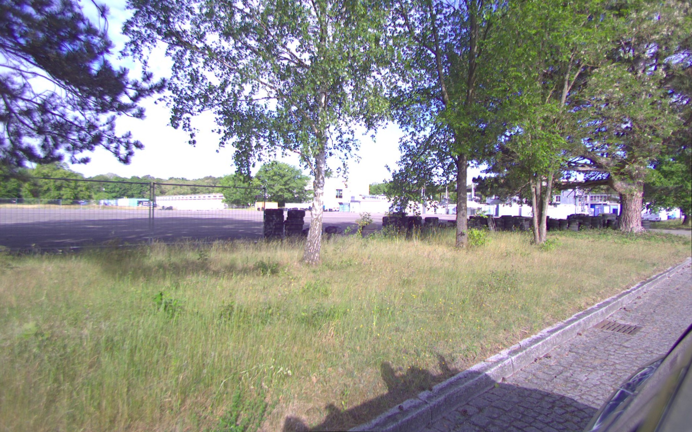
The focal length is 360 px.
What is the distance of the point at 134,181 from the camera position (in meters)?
10.6

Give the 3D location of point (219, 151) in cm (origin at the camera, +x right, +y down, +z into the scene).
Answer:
(-286, -136, 839)

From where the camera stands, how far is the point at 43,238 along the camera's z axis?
13.3 meters

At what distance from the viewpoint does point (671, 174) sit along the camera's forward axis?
36.1 metres

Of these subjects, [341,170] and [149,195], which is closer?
[341,170]

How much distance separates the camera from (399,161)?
13885 mm

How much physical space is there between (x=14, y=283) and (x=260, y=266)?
11.7 ft

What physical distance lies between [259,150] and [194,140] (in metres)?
1.59

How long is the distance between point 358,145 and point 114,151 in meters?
5.91

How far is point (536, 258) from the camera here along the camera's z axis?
29.6 feet

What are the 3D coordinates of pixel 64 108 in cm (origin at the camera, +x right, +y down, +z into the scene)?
(-551, -198, 712)

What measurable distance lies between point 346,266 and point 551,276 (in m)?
3.87

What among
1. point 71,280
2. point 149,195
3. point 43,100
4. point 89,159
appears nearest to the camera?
point 71,280

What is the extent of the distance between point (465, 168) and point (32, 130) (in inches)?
395

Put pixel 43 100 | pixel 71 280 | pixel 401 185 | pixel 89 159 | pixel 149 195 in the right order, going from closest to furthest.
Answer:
1. pixel 71 280
2. pixel 43 100
3. pixel 89 159
4. pixel 149 195
5. pixel 401 185

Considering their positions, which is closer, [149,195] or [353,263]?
[353,263]

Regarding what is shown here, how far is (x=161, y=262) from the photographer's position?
667 centimetres

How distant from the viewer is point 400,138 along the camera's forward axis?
1181cm

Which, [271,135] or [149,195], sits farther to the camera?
[149,195]

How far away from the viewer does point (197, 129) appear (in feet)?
26.8

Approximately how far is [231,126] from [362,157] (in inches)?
141

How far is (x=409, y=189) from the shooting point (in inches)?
532

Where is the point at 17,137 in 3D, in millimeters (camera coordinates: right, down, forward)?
(-6247, -1377, 6890)
